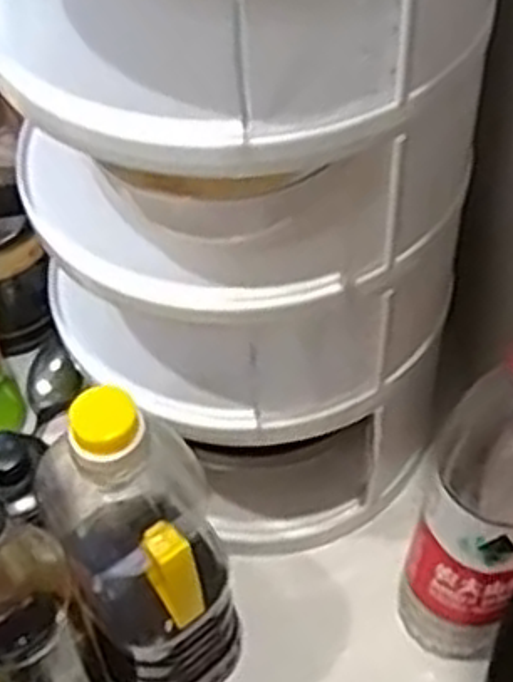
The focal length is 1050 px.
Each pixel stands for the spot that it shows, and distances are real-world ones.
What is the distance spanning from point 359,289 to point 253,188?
0.092m

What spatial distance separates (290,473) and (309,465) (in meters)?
0.012

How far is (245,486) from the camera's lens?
65.0 centimetres

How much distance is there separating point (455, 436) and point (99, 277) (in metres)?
0.198

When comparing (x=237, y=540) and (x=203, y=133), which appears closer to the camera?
(x=203, y=133)

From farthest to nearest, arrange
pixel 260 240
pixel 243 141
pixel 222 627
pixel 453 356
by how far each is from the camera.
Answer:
1. pixel 453 356
2. pixel 222 627
3. pixel 260 240
4. pixel 243 141

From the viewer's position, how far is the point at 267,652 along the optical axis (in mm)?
624

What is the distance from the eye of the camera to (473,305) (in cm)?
61.8

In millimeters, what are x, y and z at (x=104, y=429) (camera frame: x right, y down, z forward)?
(-66, 38, 461)

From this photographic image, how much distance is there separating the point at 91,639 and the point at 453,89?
1.065ft

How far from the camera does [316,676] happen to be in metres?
0.623

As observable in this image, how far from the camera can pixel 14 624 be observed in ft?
1.708

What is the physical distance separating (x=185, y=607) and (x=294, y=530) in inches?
5.33

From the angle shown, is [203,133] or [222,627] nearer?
[203,133]

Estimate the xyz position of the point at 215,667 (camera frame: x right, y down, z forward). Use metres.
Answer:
(-0.023, 0.180, 0.604)

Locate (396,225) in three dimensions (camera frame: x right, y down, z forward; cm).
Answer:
(6.4, -5.3, 47.3)

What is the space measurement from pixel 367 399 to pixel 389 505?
13.7 cm

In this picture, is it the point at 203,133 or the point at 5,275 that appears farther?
the point at 5,275

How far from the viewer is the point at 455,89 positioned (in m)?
0.436

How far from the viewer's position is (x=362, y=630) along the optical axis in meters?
0.639

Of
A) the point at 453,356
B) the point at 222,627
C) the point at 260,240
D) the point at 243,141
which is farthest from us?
the point at 453,356

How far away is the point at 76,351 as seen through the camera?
2.000ft

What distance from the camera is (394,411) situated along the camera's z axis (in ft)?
2.245
